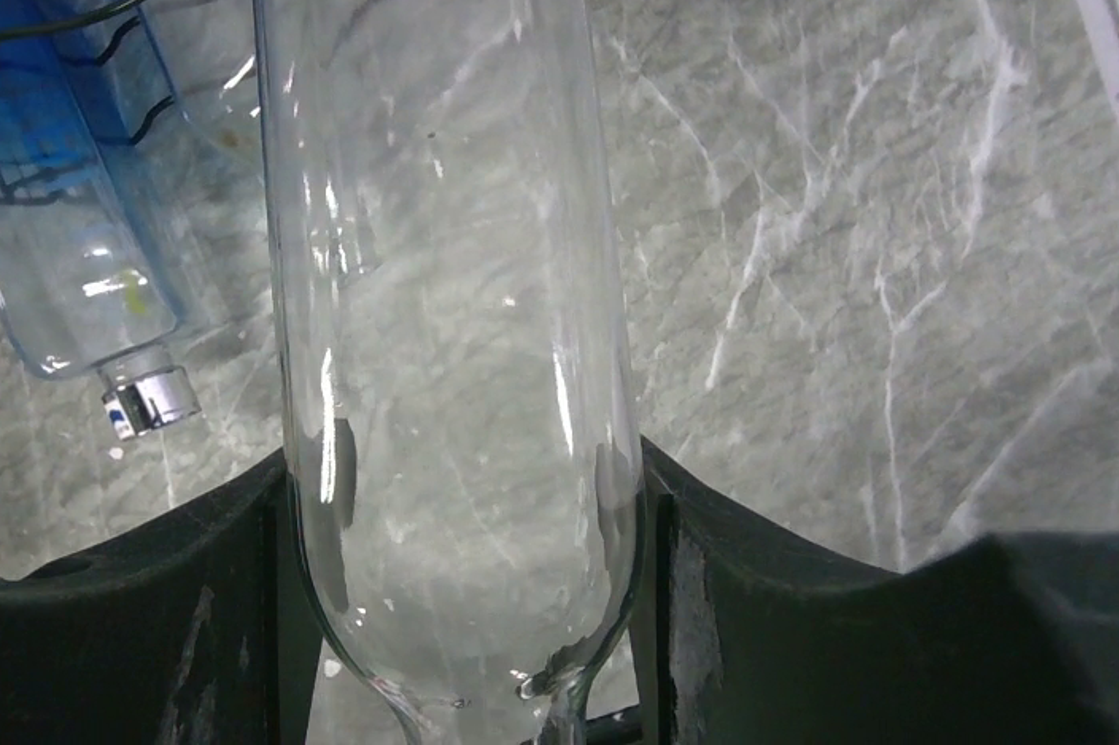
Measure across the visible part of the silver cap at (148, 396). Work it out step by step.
Real span ≈ 2.1 cm
Opposite edges: (141, 377), (159, 426)
Span in the image = √((159 - 141)² + (426 - 377)²) = 52 px
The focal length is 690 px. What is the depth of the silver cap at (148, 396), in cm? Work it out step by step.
Depth = focal length · real span / span in the image = 690 · 2.1 / 52 = 27.9 cm
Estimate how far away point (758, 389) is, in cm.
31.3
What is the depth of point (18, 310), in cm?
26.2
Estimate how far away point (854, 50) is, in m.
0.285
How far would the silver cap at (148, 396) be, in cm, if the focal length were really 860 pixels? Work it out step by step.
Depth = focal length · real span / span in the image = 860 · 2.1 / 52 = 34.7 cm
